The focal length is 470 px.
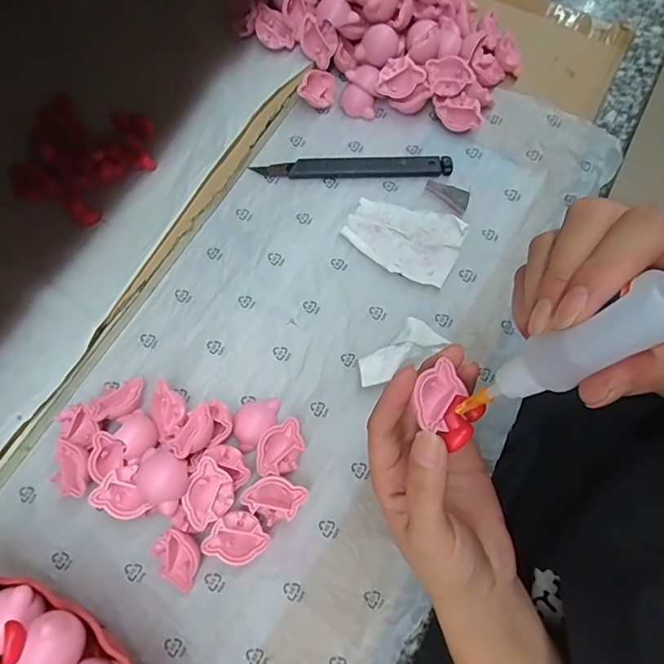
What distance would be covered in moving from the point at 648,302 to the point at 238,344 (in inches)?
9.41

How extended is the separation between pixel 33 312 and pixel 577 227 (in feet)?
1.054

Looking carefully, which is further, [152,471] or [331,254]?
[331,254]

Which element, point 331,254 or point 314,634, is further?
point 331,254

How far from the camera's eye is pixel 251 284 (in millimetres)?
333

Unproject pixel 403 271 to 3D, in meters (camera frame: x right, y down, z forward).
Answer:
(0.050, -0.043, 0.333)

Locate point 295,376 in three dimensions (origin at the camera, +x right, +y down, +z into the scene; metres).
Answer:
(-0.024, 0.029, 0.311)

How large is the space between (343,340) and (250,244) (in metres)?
0.100

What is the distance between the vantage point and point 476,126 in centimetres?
36.6

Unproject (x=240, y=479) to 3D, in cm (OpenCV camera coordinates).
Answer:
(-5.4, 8.7, 27.9)

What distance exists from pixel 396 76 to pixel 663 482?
1.073 ft

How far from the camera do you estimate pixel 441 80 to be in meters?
0.364

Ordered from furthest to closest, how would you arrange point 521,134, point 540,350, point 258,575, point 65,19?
point 65,19 → point 521,134 → point 258,575 → point 540,350

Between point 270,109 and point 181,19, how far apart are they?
172mm

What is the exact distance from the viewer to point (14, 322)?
0.311 m

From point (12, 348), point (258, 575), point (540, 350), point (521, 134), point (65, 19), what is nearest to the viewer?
point (540, 350)

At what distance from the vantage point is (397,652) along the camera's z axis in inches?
10.34

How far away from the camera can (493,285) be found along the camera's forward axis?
0.331 m

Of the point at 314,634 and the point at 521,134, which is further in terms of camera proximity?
the point at 521,134

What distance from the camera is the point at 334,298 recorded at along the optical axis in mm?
327

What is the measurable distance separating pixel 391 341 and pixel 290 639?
7.27 inches

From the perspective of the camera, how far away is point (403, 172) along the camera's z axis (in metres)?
0.359

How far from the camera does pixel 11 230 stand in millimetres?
334
